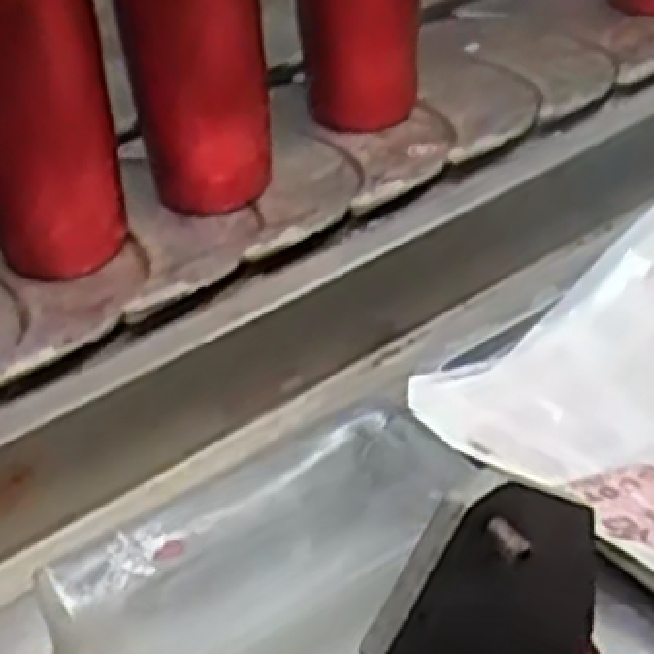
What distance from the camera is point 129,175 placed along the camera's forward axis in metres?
0.72

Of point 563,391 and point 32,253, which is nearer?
point 563,391

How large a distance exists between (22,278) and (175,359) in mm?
130

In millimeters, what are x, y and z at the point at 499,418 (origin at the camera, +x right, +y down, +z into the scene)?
(79, 41, 559)

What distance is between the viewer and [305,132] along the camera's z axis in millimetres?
759

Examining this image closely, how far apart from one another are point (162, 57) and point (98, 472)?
0.23 metres

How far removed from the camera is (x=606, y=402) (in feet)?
1.92

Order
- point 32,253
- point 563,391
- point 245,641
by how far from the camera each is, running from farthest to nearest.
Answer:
point 32,253
point 563,391
point 245,641

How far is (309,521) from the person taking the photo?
0.51m

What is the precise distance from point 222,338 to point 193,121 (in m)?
0.15

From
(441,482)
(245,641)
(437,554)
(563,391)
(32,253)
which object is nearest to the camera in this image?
(437,554)

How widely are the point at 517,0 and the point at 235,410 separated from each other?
16.18 inches

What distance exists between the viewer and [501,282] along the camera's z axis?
2.326 feet

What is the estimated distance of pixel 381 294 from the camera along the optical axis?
0.66 m

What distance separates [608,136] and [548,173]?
0.182 feet

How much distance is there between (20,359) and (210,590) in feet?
0.62

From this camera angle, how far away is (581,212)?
732 mm

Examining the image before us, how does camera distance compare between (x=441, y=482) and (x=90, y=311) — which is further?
(x=90, y=311)

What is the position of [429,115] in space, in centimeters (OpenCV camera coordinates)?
(6.6, -13.6, 77.1)

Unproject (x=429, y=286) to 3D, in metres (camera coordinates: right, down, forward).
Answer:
(0.058, -0.023, 0.680)

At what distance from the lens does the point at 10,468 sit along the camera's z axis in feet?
1.84

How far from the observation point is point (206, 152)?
0.69m

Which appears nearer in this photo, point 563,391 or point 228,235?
point 563,391
